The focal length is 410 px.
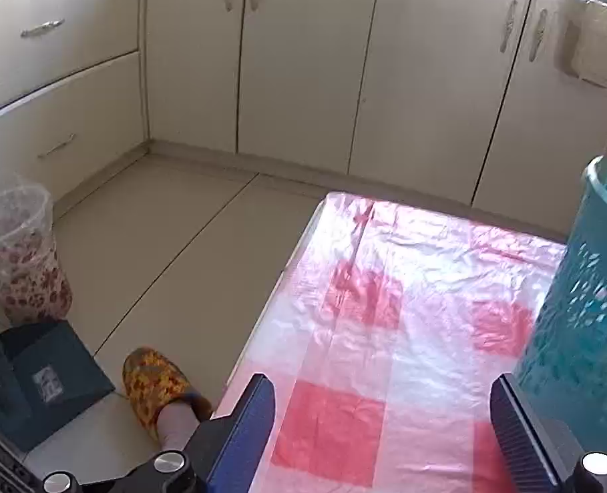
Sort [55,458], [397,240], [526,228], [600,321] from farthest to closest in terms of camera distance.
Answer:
1. [526,228]
2. [55,458]
3. [397,240]
4. [600,321]

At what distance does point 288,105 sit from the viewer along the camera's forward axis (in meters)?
1.15

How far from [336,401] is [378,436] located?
0.105 feet

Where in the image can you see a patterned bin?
(15, 257)

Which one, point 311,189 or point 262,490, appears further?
point 311,189

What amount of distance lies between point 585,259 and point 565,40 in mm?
920

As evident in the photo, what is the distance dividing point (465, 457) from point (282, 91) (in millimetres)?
1100

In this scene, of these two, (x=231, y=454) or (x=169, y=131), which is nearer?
(x=231, y=454)

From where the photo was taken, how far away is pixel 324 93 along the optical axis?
1089mm

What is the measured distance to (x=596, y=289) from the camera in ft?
0.43

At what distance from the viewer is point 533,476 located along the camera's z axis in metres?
0.07

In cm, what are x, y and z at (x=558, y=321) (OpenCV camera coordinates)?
(11.7, 3.4, 16.0)

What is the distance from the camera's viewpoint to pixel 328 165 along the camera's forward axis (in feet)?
4.00

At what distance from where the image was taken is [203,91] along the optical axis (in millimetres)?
1211

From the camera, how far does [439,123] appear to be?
1.02m

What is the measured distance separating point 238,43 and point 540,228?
3.425 ft

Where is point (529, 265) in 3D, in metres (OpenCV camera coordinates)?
(0.207, 0.015, 0.337)

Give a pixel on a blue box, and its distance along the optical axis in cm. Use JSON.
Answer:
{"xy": [48, 376], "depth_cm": 67.7}

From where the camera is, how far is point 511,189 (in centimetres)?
103.6
